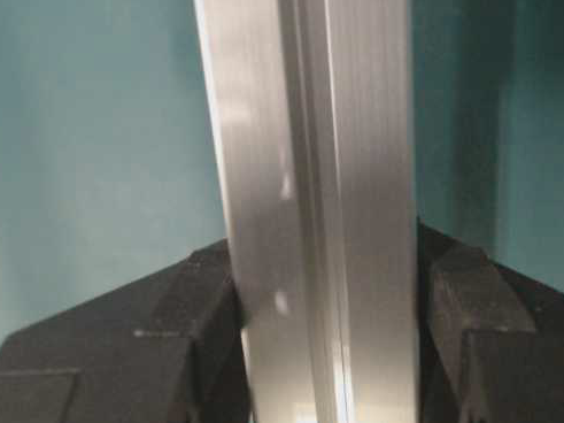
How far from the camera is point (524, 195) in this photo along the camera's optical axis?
208 mm

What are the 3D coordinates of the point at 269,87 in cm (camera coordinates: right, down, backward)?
(-0.2, -1.7, -10.6)

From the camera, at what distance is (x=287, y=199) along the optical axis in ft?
0.366

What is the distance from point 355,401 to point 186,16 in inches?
4.44

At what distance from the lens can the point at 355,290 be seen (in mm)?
116

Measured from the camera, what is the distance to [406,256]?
11.4 centimetres

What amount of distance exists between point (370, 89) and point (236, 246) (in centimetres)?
3.1

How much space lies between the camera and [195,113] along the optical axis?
20.2 cm

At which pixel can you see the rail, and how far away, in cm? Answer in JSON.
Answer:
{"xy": [304, 93], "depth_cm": 11.0}

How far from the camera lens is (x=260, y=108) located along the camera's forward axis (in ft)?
0.352

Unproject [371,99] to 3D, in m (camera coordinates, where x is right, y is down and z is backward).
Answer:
(0.013, -0.016, -0.107)

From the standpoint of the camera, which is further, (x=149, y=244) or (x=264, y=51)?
(x=149, y=244)

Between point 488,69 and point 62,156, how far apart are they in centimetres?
11.8

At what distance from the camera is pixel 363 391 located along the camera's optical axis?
12.2cm

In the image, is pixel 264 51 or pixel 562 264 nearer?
pixel 264 51

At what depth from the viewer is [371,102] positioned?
107mm

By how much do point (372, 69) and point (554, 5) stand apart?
106 mm
